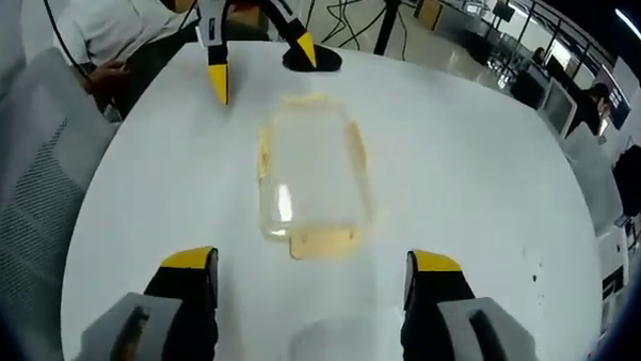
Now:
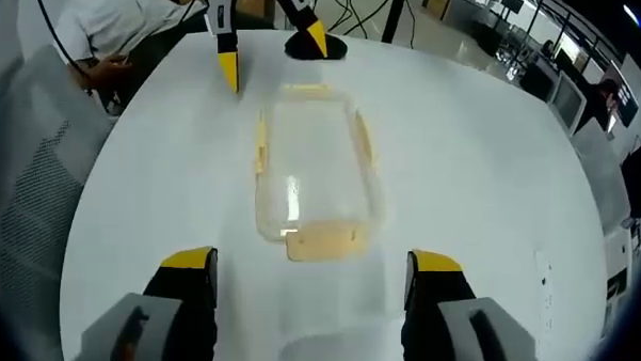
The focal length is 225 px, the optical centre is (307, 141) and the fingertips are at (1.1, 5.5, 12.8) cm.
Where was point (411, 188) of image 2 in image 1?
[404, 191]
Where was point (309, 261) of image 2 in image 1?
[311, 258]
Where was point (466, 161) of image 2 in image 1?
[457, 167]
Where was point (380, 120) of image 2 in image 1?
[374, 127]
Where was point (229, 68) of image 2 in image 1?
[219, 80]
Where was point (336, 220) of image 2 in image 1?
[335, 221]
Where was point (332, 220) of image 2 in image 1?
[330, 221]
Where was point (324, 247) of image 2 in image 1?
[325, 245]
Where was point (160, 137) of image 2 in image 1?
[162, 144]
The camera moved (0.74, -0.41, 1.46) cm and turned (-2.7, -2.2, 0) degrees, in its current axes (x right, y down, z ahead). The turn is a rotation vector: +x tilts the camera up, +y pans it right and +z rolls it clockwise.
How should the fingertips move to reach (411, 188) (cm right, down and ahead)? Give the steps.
In image 1: (404, 191)
Lens distortion: small
Corrected for the turn = (404, 191) rotated by (2.7, 2.2, 0) degrees = (413, 181)
Disparity in y = 181 - 188 = -7 px, too small to triangulate
Estimated depth: about 21.2 cm
Right of the camera: about 10.7 cm
Down from the camera: about 4.8 cm
From the fingertips = (right, down, depth) - fingertips = (10.7, 4.8, 21.2) - (1.1, 5.5, 12.8) = (9.6, -0.7, 8.4) cm
Between the fingers? no
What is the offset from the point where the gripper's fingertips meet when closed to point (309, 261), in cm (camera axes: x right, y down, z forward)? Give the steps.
In image 1: (311, 258)
Lens distortion: large, but it has little effect on this depth
Corrected for the turn = (311, 258) rotated by (2.7, 2.2, 0) degrees = (319, 245)
Disparity in y = 245 - 261 = -16 px
Pixels from centre = 245 - 141 = 104 px
Depth = (focal length * move down - pixels from centre * move ahead) / disparity = (225 * (-0.41) - 104 * 1.46) / (-16) = (-92.25 - 151.84) / (-16) = -244.09 / (-16) = 15.3 cm
Right of the camera: about 0.2 cm
Down from the camera: about 9.0 cm
From the fingertips = (right, down, depth) - fingertips = (0.2, 9.0, 15.3) - (1.1, 5.5, 12.8) = (-0.9, 3.5, 2.5) cm
Between the fingers? no
